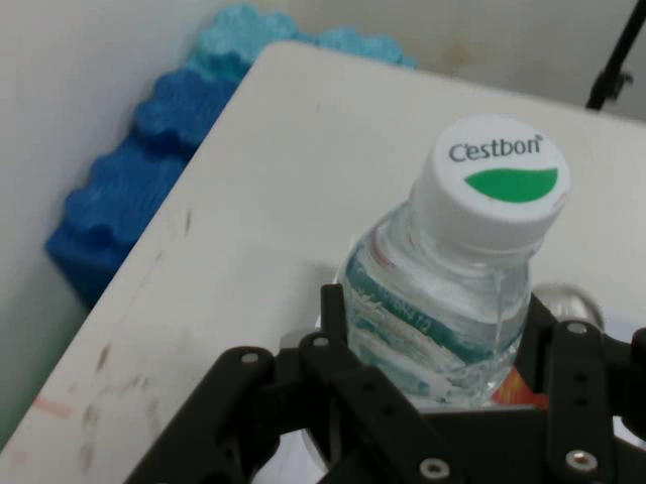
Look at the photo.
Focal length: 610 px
Who's farther from the camera here, the surface at (602, 68) or the surface at (218, 203)?
a. the surface at (218, 203)
b. the surface at (602, 68)
b.
Who's farther from the camera here, the surface at (193, 18) or the surface at (349, 147)?
a. the surface at (349, 147)
b. the surface at (193, 18)
b.
Who's farther from the camera here, the surface at (56, 56) or the surface at (507, 31)?
a. the surface at (56, 56)
b. the surface at (507, 31)
b.
camera to the surface at (298, 321) distance pls
a. 30.3 cm
b. 52.7 cm
b.
Kindly provide the distance between the surface at (56, 56) and the surface at (298, 321).
a. 22.2 cm
b. 58.5 cm
c. 36.0 cm
d. 13.7 cm
c.
